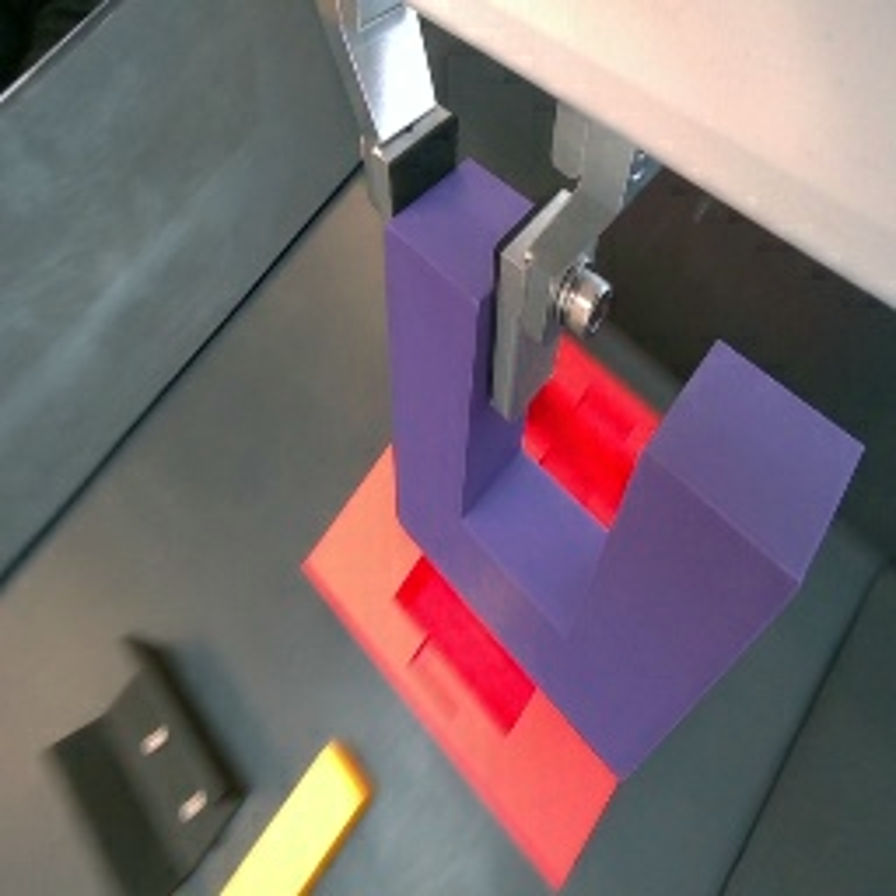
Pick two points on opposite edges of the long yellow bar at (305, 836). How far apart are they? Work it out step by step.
Physical span ≈ 4.2 cm
Edge pixels: (275, 815), (329, 853)
Apparent span = √((329 − 275)² + (853 − 815)²) = 66 px
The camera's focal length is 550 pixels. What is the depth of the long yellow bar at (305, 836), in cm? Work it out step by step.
Depth = focal length × physical span ÷ apparent span = 550 × 4.2 ÷ 66 = 35.0 cm
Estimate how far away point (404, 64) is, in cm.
12.6
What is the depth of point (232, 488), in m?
0.483
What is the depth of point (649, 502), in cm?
10.9
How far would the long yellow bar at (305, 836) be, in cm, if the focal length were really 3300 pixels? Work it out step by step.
Depth = focal length × physical span ÷ apparent span = 3300 × 4.2 ÷ 66 = 210.0 cm
